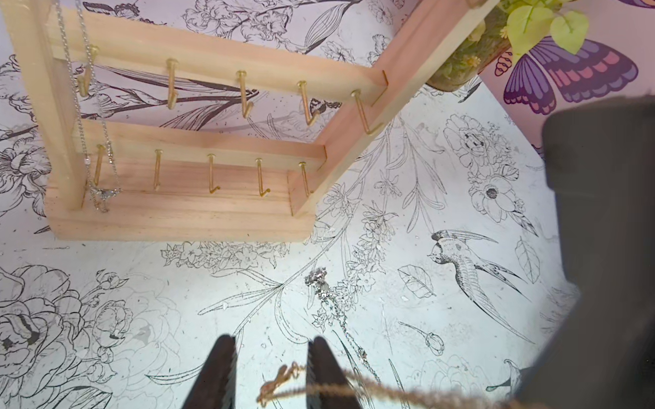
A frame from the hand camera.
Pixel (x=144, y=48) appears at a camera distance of 15.5 centimeters.
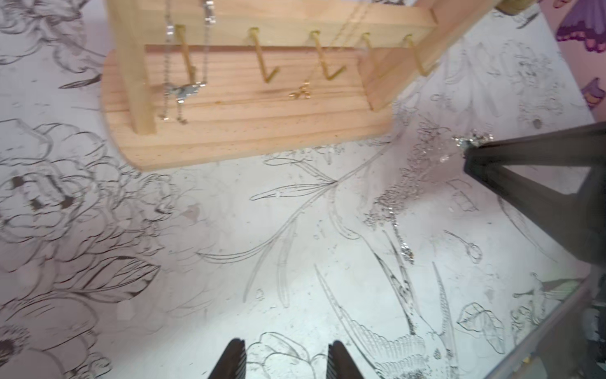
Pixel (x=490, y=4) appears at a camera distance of 18.9 centimeters.
